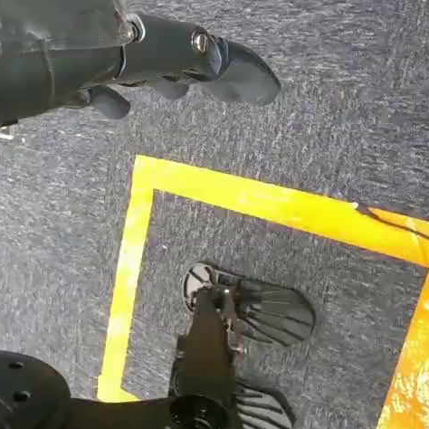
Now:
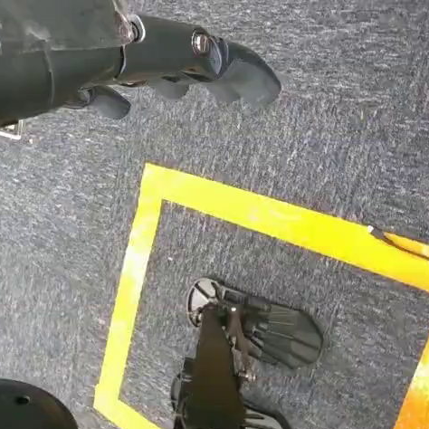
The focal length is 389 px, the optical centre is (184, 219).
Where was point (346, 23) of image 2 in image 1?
[323, 6]
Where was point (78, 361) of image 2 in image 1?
[80, 354]
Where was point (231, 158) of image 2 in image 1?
[218, 145]
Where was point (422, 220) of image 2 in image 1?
[404, 193]
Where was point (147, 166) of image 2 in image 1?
[138, 157]
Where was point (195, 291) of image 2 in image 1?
[190, 277]
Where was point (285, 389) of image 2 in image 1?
[281, 367]
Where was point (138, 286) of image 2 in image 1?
[135, 276]
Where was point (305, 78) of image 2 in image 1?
[286, 61]
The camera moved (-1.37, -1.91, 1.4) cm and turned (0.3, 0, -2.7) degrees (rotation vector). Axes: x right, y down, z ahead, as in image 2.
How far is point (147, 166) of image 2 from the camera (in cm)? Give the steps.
In image 1: (138, 157)
Lens distortion: small
With the camera's turn undone = (138, 157) rotated by (-0.3, 0, 2.7) degrees = (141, 157)
Disparity in y = 157 - 166 = -9 px, too small to triangulate
Estimated depth ≈ 75.1 cm
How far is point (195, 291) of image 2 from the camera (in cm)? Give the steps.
In image 1: (190, 277)
Lens distortion: small
With the camera's turn undone = (190, 277) rotated by (-0.3, 0, 2.7) degrees = (187, 279)
Disparity in y = 279 - 291 = -12 px
Pixels from centre = 279 - 219 = 60 px
Depth = (focal length × move down - pixels from centre × move ahead) / disparity = (389 × (-1.91) - 60 × 1.4) / (-12) = (-742.99 - 84) / (-12) = -826.99 / (-12) = 68.9 cm
